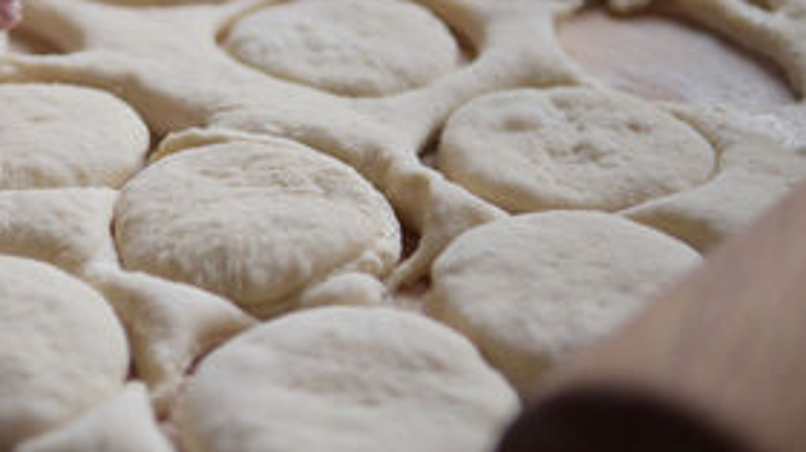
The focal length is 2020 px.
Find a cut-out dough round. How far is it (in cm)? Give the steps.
Pixel: (349, 427)
Edge pixels: (177, 404), (493, 444)
Apparent span = sqrt((493 - 177)^2 + (444 - 404)^2) = 319 px
Real span ≈ 6.5 cm
Depth = focal length * real span / apparent span = 2020 * 6.5 / 319 = 41.2 cm
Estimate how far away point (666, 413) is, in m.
0.340
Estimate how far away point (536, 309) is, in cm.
43.7
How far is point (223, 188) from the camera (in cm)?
47.1
